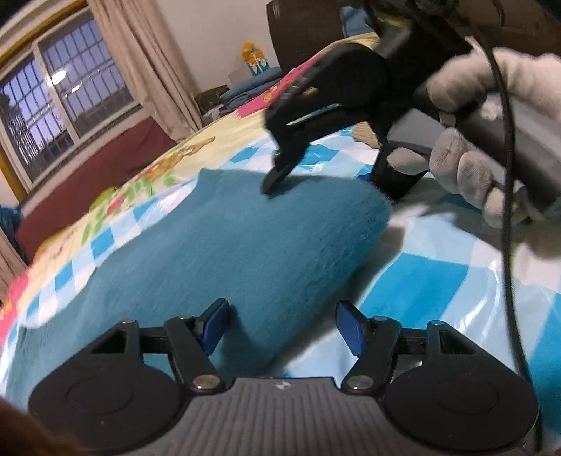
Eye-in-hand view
1. Depth reading at the point at 130,380 (inches)? Roughly is fine.
2 in
2. Roughly how far is the point at 162,126 from the checked sheet @ 421,280 in the actual scene (inches)? Roughly is fine.
81 in
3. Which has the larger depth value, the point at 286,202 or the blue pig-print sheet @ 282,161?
not in this picture
